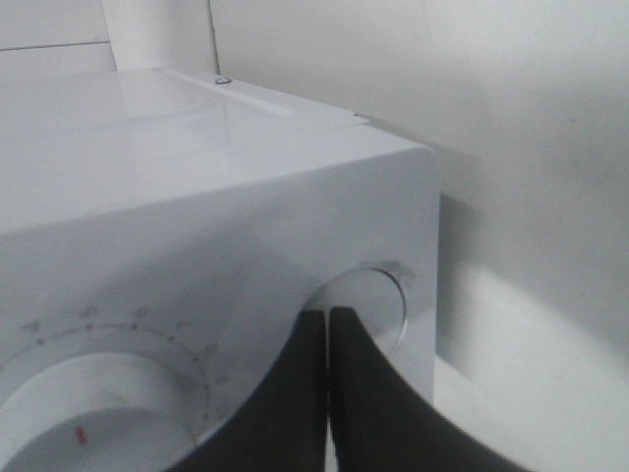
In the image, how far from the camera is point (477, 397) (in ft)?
0.52

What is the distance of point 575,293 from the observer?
0.12m

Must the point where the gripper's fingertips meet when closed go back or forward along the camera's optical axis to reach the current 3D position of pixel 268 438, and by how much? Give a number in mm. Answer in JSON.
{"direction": "back", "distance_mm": 50}

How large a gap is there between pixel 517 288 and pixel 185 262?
0.295 feet

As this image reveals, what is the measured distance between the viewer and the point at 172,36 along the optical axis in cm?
39.0

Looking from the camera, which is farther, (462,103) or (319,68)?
(319,68)

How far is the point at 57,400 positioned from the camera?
87 millimetres

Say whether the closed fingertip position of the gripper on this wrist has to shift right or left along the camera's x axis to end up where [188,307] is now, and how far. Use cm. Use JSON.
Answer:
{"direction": "left", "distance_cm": 3.2}

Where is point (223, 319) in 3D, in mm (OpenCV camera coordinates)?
(-20, 22, 109)

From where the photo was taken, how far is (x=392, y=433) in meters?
0.07

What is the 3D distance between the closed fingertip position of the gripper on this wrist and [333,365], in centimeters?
2.3

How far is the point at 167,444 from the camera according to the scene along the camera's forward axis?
9.4cm

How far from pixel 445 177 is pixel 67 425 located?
11.6 centimetres

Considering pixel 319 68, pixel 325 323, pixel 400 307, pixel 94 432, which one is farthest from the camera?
pixel 319 68

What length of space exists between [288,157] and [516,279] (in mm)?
71

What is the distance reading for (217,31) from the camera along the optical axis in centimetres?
30.4

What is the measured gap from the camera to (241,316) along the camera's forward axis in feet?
0.36

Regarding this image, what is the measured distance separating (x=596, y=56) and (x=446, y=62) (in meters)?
0.04

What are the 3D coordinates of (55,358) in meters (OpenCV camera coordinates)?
(-0.049, 0.027, 0.095)

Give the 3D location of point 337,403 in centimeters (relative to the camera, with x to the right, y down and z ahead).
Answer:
(0.4, 3.5, 9.2)

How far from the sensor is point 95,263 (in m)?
0.09

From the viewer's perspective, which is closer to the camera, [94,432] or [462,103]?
[94,432]

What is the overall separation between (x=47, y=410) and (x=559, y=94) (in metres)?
0.12

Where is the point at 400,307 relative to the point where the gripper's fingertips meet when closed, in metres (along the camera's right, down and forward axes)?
(0.018, -0.015, 0.017)

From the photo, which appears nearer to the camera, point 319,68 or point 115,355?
point 115,355

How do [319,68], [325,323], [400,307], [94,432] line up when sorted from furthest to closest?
1. [319,68]
2. [400,307]
3. [325,323]
4. [94,432]
